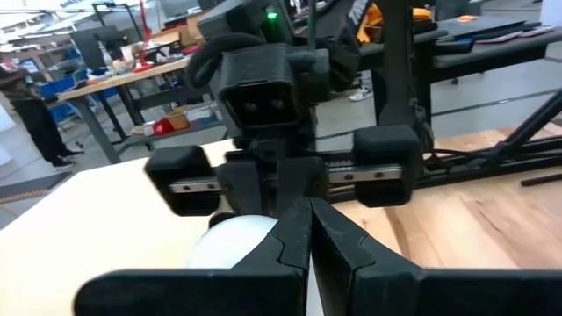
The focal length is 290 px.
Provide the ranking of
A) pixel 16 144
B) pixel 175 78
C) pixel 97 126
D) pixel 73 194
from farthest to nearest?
pixel 16 144 > pixel 175 78 > pixel 97 126 > pixel 73 194

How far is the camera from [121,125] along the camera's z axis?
10.047 ft

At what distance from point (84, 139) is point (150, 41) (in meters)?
2.074

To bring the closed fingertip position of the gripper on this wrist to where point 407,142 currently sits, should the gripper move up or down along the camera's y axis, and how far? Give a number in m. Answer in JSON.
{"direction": "up", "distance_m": 0.030}

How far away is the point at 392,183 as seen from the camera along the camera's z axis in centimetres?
20.2

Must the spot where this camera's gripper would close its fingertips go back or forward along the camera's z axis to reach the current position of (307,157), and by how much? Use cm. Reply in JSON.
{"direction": "forward", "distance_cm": 6.8}

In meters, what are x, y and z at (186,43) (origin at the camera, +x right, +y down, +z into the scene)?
(-0.731, -0.884, 2.136)

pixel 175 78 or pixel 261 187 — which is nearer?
pixel 261 187

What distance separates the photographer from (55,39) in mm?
4231

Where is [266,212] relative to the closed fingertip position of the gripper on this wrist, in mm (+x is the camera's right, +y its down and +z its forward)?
(-21, 14, 71)

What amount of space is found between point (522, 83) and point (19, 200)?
15.764ft

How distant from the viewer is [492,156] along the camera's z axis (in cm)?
52.1

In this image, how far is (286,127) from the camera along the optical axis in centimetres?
19.9

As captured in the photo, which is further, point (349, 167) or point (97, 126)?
point (97, 126)

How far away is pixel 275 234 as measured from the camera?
73 millimetres

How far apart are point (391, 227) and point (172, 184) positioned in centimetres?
39.6

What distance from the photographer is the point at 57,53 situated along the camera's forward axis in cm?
426.9

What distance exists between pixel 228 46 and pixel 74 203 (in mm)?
949

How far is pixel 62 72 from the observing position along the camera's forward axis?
4041 mm

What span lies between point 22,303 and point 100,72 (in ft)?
8.133

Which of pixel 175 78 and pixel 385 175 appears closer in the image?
pixel 385 175

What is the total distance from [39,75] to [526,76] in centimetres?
579.8

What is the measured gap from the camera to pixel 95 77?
2.339 meters

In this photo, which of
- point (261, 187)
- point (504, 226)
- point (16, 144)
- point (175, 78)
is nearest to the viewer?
point (261, 187)

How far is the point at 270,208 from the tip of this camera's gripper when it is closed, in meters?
0.081

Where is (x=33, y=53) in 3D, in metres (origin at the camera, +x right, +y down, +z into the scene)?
(-3.679, -1.584, 4.151)

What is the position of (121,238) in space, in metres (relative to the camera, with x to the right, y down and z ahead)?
(-0.376, 0.180, 0.655)
